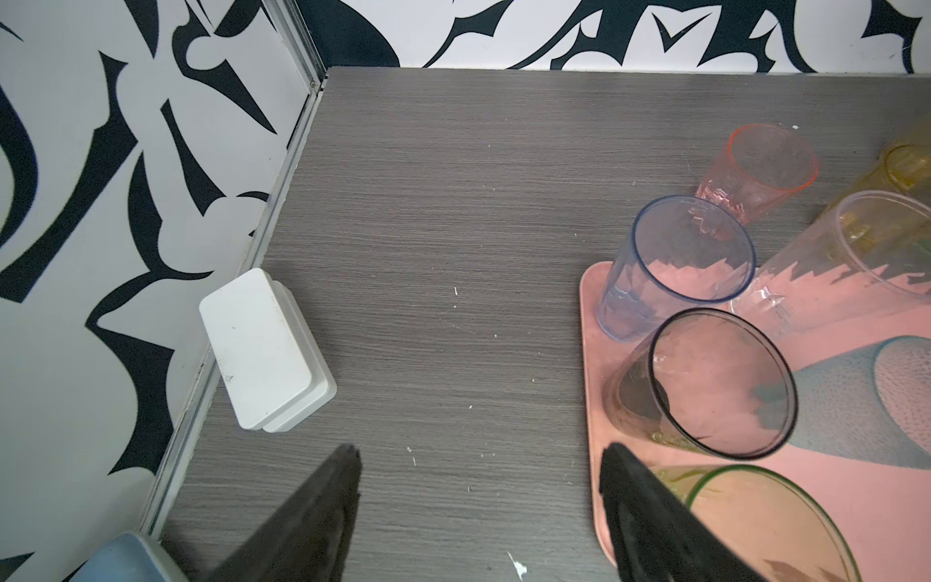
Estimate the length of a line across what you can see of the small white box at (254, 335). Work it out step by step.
Physical size ≈ 14.8 cm
Edge pixels: (229, 283), (297, 423)
Size in pixels = sqrt((297 - 229)^2 + (423 - 283)^2) = 156 px
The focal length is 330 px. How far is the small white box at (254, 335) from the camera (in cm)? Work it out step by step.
Distance from the camera = focal length * physical size / size in pixels = 330 * 14.8 / 156 = 31.3 cm
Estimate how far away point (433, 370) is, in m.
0.34
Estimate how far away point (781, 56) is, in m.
0.52
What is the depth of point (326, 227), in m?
0.42
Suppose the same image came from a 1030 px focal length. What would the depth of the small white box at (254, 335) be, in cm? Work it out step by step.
Distance from the camera = focal length * physical size / size in pixels = 1030 * 14.8 / 156 = 97.7 cm
